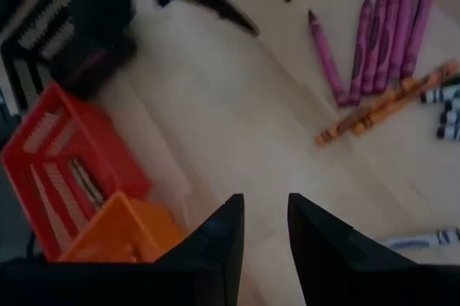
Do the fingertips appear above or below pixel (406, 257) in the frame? above
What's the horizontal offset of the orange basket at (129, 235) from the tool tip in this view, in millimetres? 123 mm left
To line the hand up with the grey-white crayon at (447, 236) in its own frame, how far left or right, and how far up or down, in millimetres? 130 mm right / 62 mm down
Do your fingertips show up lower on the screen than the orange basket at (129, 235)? no
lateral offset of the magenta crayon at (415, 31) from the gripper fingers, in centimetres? 12.1 cm right
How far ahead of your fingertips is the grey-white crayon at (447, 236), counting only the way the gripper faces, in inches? roughly 2.3 in
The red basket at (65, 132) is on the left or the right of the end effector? left
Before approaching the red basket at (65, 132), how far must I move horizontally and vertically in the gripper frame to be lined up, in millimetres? 216 mm left / 34 mm down
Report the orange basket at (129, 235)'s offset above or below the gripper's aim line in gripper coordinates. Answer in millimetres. 120 mm down
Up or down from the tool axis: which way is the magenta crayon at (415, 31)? up
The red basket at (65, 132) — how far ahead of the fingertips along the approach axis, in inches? roughly 8.5 in
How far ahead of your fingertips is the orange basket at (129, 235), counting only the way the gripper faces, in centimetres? roughly 13.9 cm
